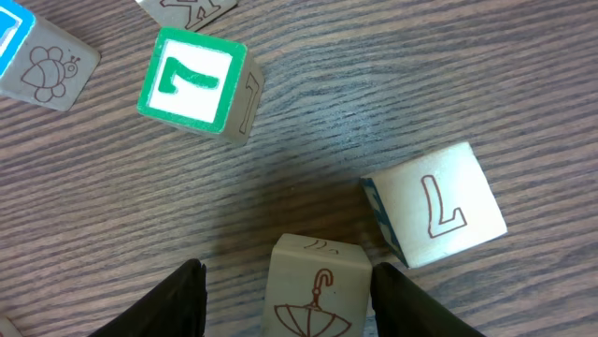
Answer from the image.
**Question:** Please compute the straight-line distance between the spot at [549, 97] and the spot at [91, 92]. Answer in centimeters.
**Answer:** That's roughly 18.5 cm.

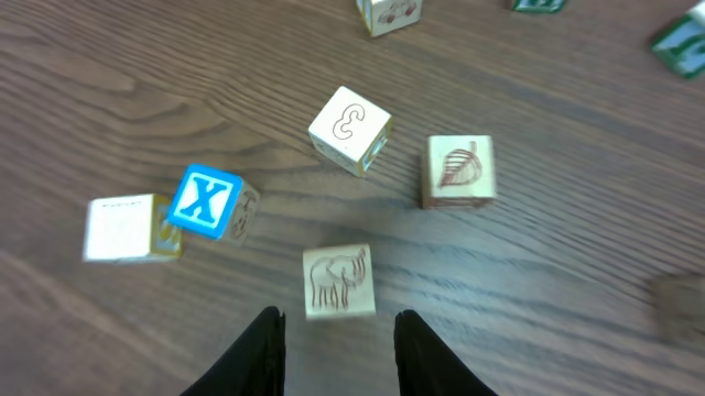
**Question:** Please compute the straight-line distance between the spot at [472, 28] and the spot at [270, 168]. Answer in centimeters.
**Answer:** That's roughly 14.8 cm.

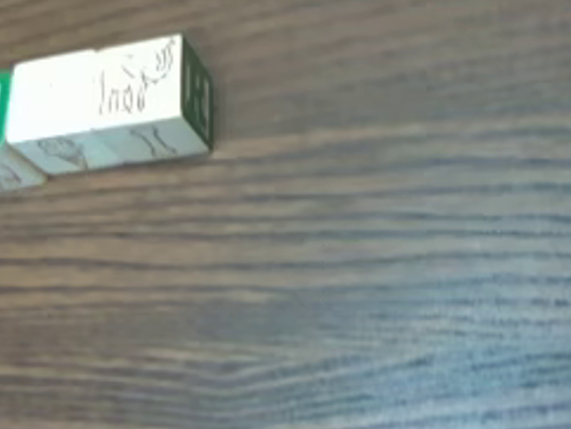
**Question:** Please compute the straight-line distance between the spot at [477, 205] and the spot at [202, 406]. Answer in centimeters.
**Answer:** That's roughly 9.8 cm.

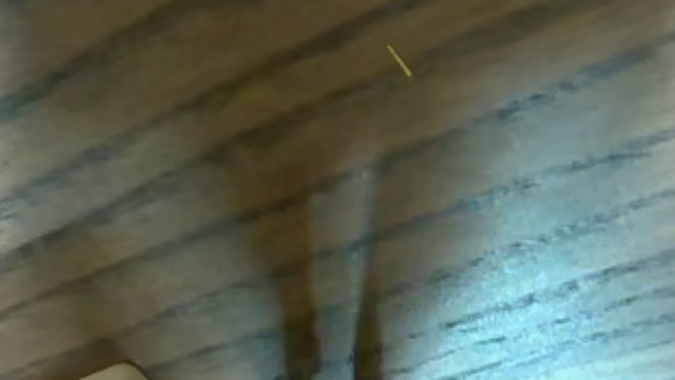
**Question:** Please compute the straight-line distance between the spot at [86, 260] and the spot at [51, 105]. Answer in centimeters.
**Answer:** That's roughly 2.2 cm.

